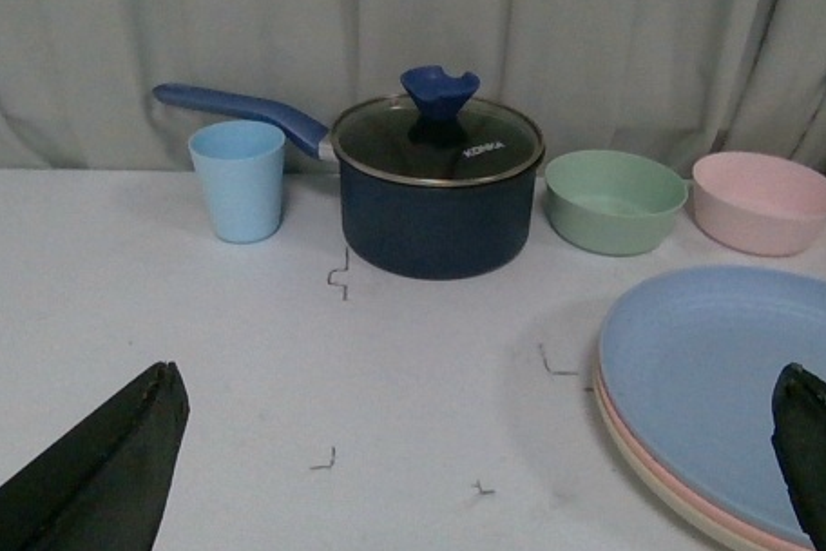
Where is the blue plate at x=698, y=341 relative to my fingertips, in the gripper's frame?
196 mm to the right / 249 mm down / 305 mm forward
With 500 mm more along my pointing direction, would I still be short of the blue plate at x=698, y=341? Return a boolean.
false
